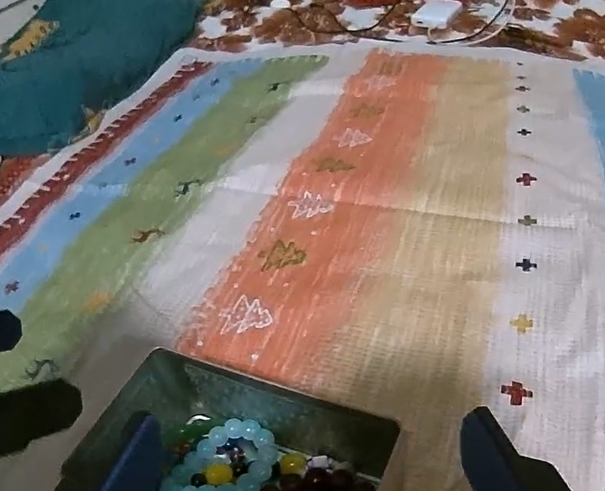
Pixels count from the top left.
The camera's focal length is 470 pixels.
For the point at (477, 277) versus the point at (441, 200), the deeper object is the point at (441, 200).
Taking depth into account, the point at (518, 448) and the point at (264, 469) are 5.4 inches apart.
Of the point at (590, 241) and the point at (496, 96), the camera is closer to the point at (590, 241).
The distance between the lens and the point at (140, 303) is 14.4 inches.
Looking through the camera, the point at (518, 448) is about 8.7 inches away.
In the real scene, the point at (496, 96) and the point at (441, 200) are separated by 9.8 inches, point to point.
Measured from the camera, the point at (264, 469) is 8.7 inches away.
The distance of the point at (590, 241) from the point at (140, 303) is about 14.6 inches.
